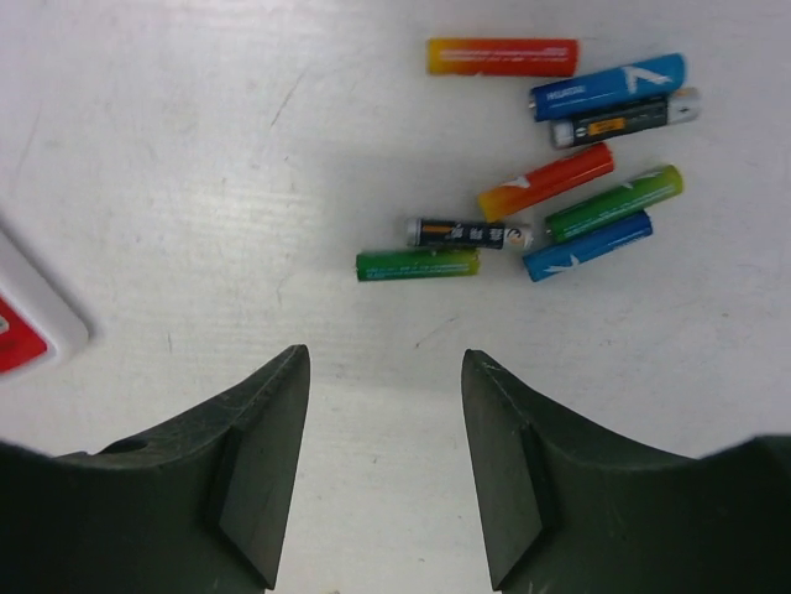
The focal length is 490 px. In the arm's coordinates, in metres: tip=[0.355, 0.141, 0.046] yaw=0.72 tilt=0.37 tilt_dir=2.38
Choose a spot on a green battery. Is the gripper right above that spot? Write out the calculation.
Green battery: pixel (658, 185)
Going straight down, the gripper lands at: (388, 293)
Error right in the image ≈ 0.085 m
Error up in the image ≈ 0.047 m
Image right, in the arm's axes = (cos(yaw), sin(yaw)) = (cos(0.72), sin(0.72)) = (0.752, 0.659)
Image up, in the arm's axes = (-sin(yaw), cos(yaw)) = (-0.659, 0.752)
Move = error right × image right + error up × image up = 0.085 × (0.752, 0.659) + 0.047 × (-0.659, 0.752) = (0.033, 0.091) m
Goal = tip + move = (0.355, 0.141) + (0.033, 0.091) = (0.388, 0.232) m
Distance to move = √(0.033² + 0.091²) = 0.097 m
Lined up (within 0.02 m)? 0.097 ≥ 0.02, so no
